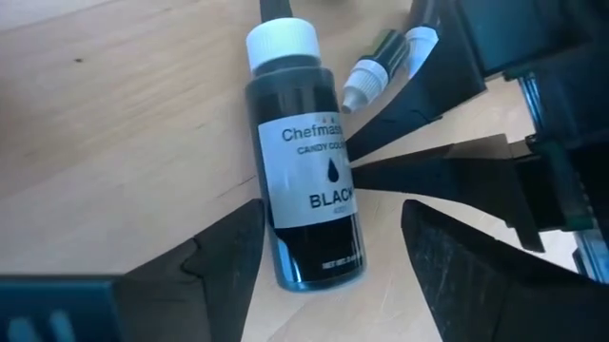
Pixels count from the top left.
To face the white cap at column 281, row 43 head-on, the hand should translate 18 millimetres left and 60 millimetres up.
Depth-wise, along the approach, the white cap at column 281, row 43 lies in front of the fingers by 15 millimetres.
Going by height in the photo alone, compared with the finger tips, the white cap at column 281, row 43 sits higher.
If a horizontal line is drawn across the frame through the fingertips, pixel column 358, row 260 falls below it.
